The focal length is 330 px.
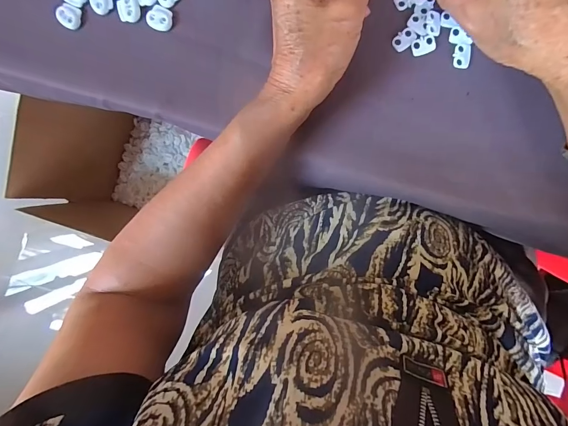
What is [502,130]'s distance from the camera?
0.249 meters

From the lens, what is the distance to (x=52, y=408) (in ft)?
0.582

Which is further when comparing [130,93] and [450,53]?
[130,93]

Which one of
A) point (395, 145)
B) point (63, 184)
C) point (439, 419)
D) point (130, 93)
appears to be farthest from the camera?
point (63, 184)

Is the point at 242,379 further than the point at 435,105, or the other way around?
the point at 435,105

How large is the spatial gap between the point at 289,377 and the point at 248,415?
0.025m

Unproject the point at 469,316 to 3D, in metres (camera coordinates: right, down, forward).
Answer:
(0.139, 0.078, 0.242)

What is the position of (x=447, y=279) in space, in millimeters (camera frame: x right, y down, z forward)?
(128, 52, 250)

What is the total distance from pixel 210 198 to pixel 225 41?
14.1 cm

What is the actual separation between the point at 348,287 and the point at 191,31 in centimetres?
25.3

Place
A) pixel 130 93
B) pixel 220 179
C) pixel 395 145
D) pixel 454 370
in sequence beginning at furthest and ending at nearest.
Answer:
pixel 130 93 > pixel 395 145 > pixel 220 179 > pixel 454 370

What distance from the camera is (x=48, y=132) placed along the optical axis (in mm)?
639

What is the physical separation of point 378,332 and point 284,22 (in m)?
0.204

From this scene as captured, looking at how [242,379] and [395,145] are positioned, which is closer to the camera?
[242,379]

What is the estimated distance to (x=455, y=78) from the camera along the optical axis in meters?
0.255

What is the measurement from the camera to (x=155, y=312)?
0.864 feet

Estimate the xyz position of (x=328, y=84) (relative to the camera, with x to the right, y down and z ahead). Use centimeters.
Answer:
(3.1, -8.9, 22.4)

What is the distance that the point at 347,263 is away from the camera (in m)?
0.259

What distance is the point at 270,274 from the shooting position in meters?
0.289

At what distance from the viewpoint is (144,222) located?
0.876 ft

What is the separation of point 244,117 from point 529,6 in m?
0.186

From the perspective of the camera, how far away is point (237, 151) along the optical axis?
24.2cm

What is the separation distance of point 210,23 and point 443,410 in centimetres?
32.5
